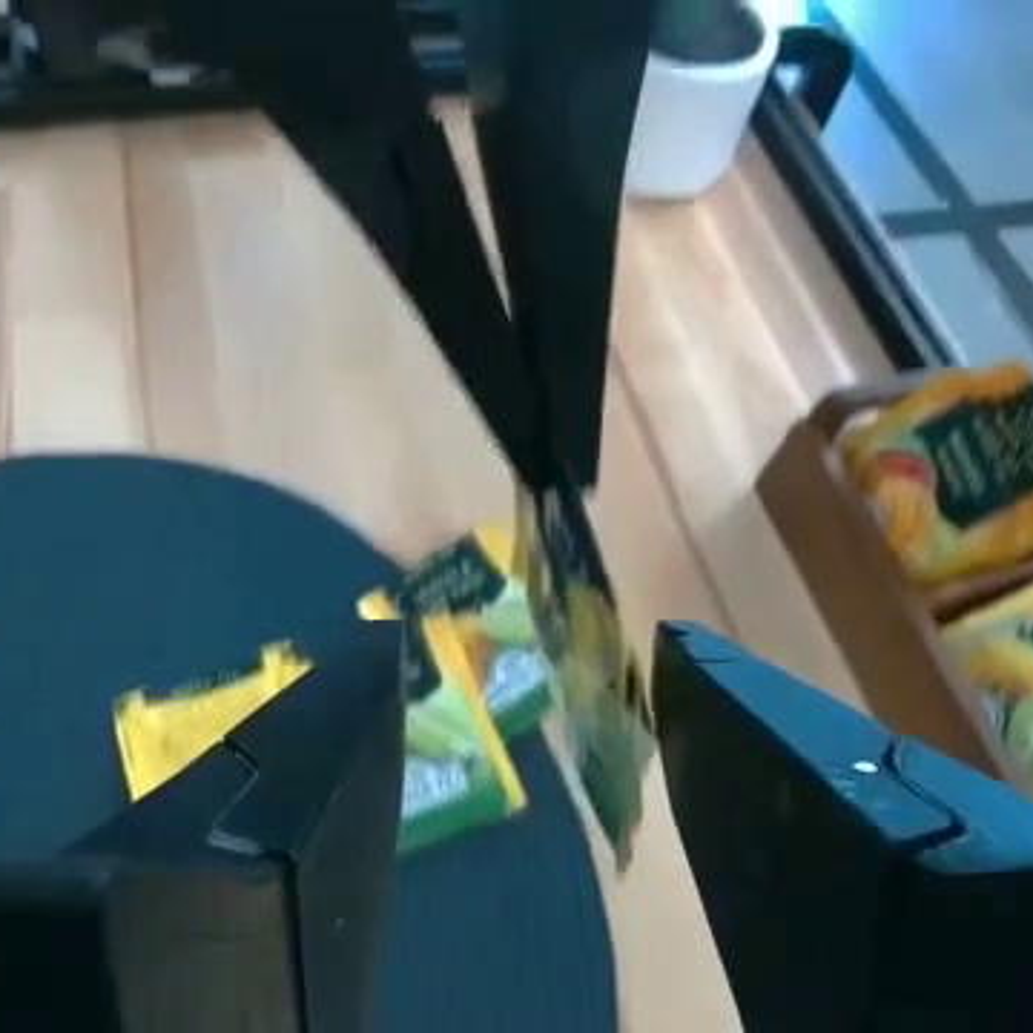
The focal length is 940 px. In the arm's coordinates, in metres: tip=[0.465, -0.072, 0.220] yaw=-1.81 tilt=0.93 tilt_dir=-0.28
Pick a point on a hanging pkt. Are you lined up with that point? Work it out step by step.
Hanging pkt: at (583, 670)
Going straight down, the gripper lands at: (453, 950)
Error right in the image ≈ 0.008 m
Error up in the image ≈ 0.007 m
Image right, in the arm's axes = (cos(yaw), sin(yaw)) = (cos(-1.81), sin(-1.81)) = (-0.237, -0.972)
Image up, in the arm's axes = (-sin(yaw), cos(yaw)) = (0.972, -0.237)
Move = error right × image right + error up × image up = 0.008 × (-0.237, -0.972) + 0.007 × (0.972, -0.237) = (0.005, -0.009) m
Goal = tip + move = (0.465, -0.072) + (0.005, -0.009) = (0.470, -0.081) m
Length of the move = √(0.005² + (-0.009)²) = 0.010 m
Lined up (within 0.02 m)? 0.010 < 0.02, so yes
